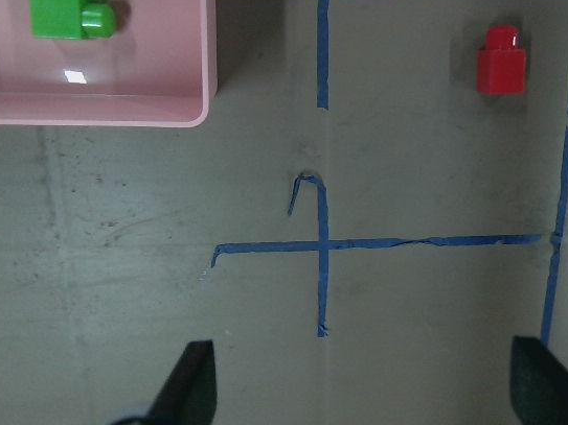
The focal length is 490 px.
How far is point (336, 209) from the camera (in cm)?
47.1
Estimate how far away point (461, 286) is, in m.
0.50
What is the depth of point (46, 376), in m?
0.49
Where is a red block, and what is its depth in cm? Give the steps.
Location: (502, 62)
Edges: (501, 26), (501, 94)
Size in the image = 94 − 26 = 68 px
Actual size ≈ 5.8 cm
Depth = focal length × actual size ÷ size in the image = 490 × 5.8 ÷ 68 = 41.8 cm
